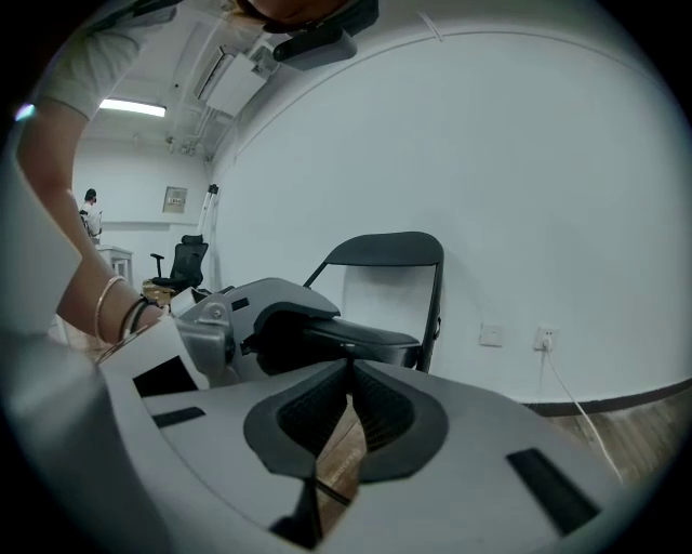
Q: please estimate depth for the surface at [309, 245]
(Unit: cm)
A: Around 100.7 cm
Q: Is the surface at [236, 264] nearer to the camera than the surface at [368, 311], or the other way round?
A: The surface at [368, 311]
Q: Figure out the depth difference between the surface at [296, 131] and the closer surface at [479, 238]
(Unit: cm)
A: Around 51.4 cm
